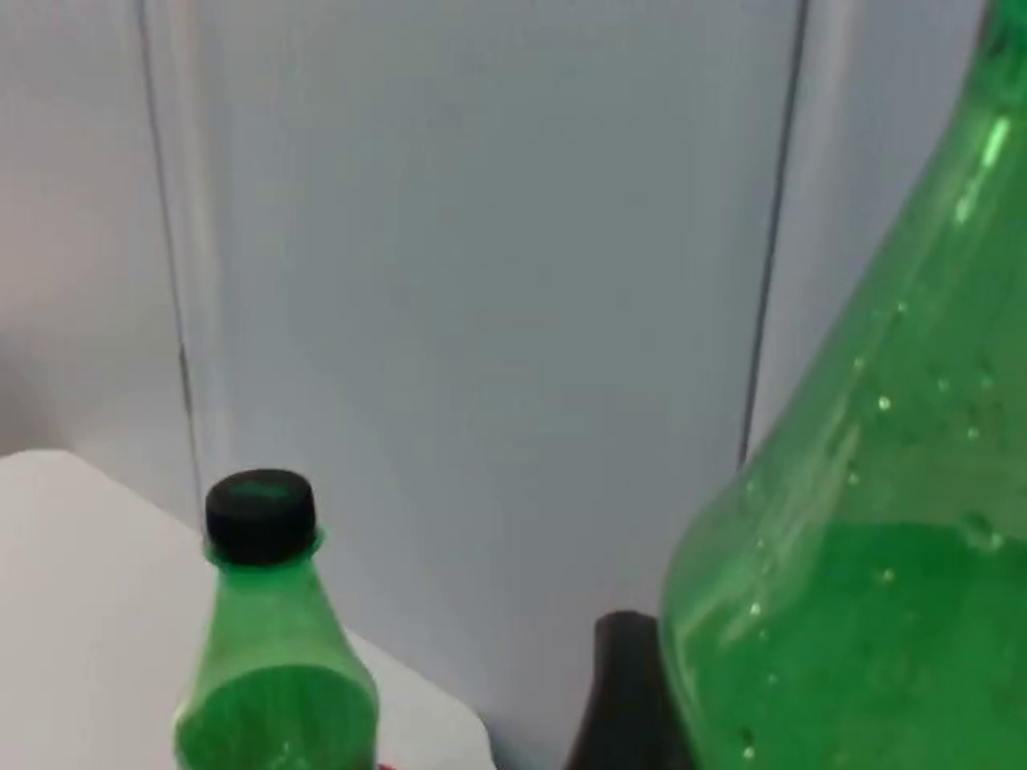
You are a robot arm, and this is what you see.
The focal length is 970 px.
[request] Does the black cap surpass 6 cm in width?
[reply] No.
[request] What's the camera depth reading for the black cap? In centimeters, please. Roughly is fine. Just the number.
[reply] 27
